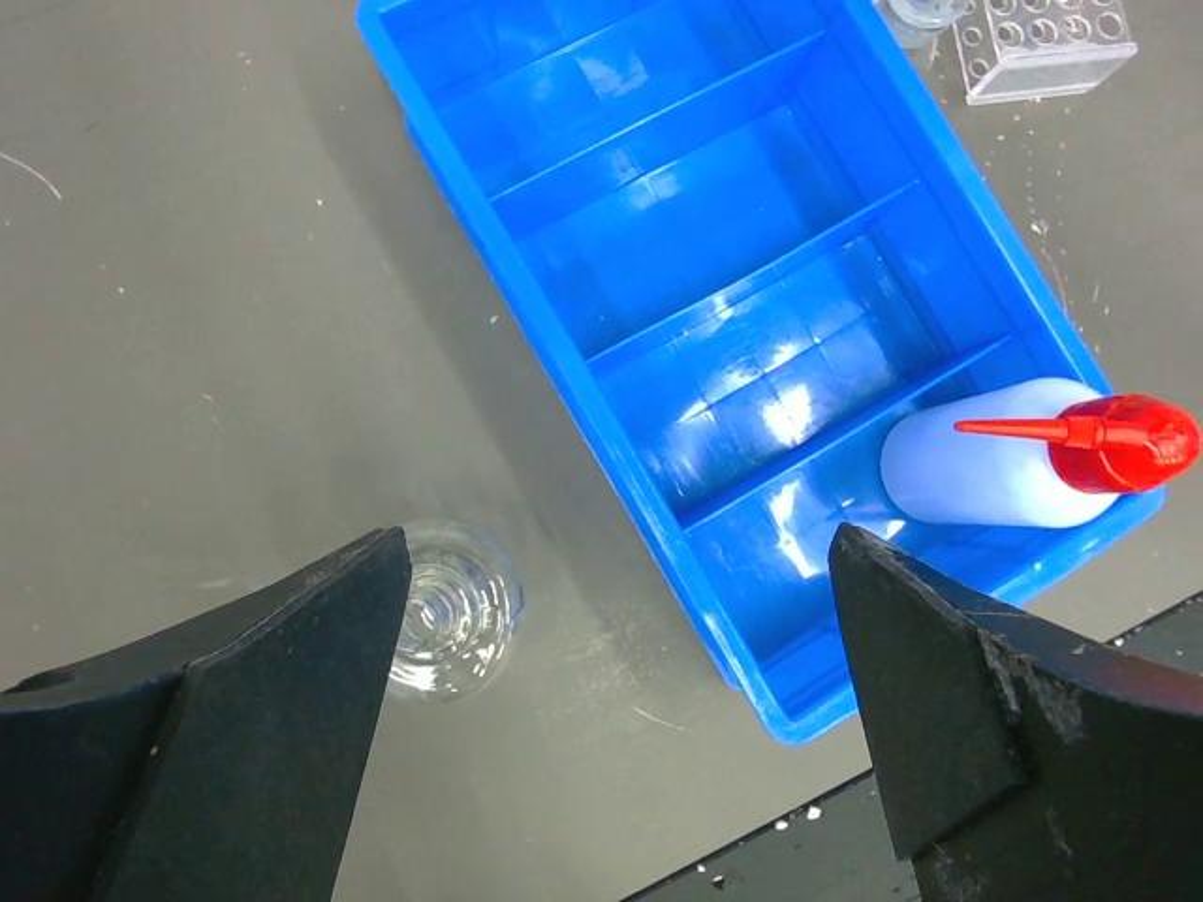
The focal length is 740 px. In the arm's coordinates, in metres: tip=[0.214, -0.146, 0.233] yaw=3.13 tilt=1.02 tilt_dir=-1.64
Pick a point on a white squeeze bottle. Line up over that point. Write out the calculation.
White squeeze bottle: at (1004, 465)
Where the gripper would land: (579, 555)
Gap right in the image ≈ 0.158 m
Gap up in the image ≈ 0.033 m
Image right, in the arm's axes = (cos(yaw), sin(yaw)) = (cos(3.13), sin(3.13)) = (-1.000, 0.012)
Image up, in the arm's axes = (-sin(yaw), cos(yaw)) = (-0.012, -1.000)
Move = gap right × image right + gap up × image up = 0.158 × (-1.000, 0.012) + 0.033 × (-0.012, -1.000) = (-0.158, -0.031) m
New position = tip + move = (0.214, -0.146) + (-0.158, -0.031) = (0.056, -0.177) m
Distance to move = √((-0.158)² + (-0.031)²) = 0.161 m
Lined up already (within 0.02 m)? 0.161 ≥ 0.02, so no
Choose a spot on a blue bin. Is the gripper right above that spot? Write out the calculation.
Blue bin: at (734, 339)
Where the gripper would land: (579, 555)
Gap right in the image ≈ 0.078 m
Gap up in the image ≈ 0.110 m
Image right, in the arm's axes = (cos(yaw), sin(yaw)) = (cos(3.13), sin(3.13)) = (-1.000, 0.012)
Image up, in the arm's axes = (-sin(yaw), cos(yaw)) = (-0.012, -1.000)
Move = gap right × image right + gap up × image up = 0.078 × (-1.000, 0.012) + 0.110 × (-0.012, -1.000) = (-0.079, -0.109) m
New position = tip + move = (0.214, -0.146) + (-0.079, -0.109) = (0.135, -0.255) m
Distance to move = √((-0.079)² + (-0.109)²) = 0.135 m
Lined up (within 0.02 m)? 0.135 ≥ 0.02, so no
